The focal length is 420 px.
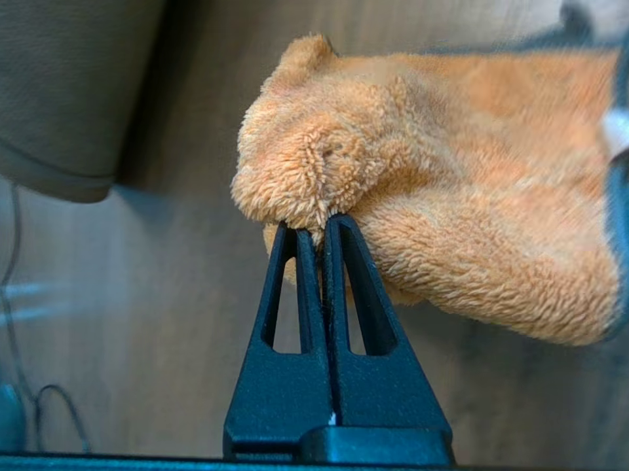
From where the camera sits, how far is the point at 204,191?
35.5cm

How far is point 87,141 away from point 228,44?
5.34 inches

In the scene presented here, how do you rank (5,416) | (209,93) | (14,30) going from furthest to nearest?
(5,416) > (209,93) > (14,30)

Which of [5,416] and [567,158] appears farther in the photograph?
[5,416]

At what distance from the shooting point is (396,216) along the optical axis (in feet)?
0.437

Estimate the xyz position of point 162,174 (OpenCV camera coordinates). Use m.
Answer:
(-0.144, -0.057, 0.391)

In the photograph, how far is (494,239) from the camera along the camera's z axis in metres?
0.134

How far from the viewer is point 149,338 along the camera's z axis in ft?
1.479

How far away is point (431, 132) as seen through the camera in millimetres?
149

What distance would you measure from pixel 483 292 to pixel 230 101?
0.252m

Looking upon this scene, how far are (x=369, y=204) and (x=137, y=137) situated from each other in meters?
0.351

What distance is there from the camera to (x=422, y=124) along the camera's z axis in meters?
0.148

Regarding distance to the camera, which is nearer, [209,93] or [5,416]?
[209,93]

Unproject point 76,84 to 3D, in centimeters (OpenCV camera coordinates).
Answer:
(-16.7, -10.6, 28.3)

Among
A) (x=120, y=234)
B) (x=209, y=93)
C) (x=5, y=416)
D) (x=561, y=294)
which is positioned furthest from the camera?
(x=5, y=416)

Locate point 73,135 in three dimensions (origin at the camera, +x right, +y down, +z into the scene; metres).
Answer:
(-0.185, -0.077, 0.309)

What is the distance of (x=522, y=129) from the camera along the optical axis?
0.520ft

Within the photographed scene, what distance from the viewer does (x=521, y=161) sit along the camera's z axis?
152 millimetres

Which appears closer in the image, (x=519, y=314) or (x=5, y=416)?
(x=519, y=314)

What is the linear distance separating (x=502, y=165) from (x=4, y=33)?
0.958 ft

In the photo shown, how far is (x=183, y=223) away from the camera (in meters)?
0.379

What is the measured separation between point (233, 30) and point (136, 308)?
0.316m

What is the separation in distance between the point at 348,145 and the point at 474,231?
1.89 inches
